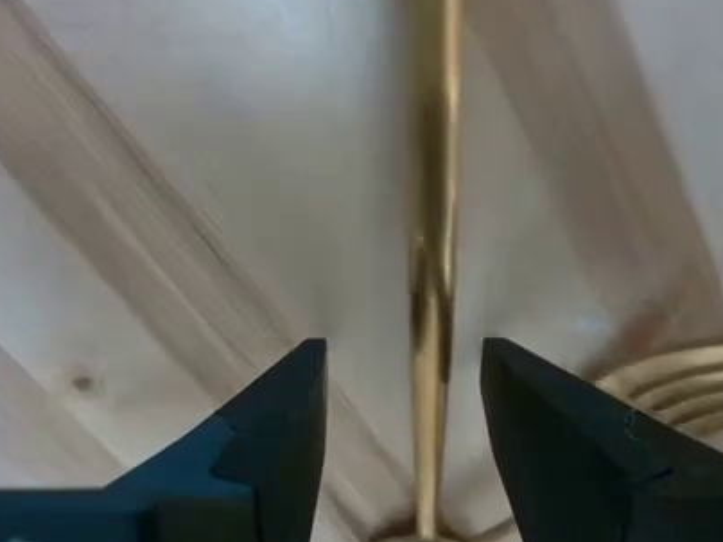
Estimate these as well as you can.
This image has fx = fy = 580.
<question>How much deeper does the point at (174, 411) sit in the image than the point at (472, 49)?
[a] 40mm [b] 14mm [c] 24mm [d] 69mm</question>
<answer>a</answer>
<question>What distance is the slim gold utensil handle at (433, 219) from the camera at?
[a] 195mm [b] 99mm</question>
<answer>b</answer>
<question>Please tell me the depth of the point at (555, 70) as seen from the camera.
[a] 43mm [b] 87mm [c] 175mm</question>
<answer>b</answer>
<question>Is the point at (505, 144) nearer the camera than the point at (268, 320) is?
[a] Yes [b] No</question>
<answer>a</answer>
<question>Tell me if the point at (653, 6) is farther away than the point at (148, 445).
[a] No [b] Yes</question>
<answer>a</answer>
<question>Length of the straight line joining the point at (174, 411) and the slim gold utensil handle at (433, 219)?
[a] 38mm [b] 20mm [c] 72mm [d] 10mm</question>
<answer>c</answer>
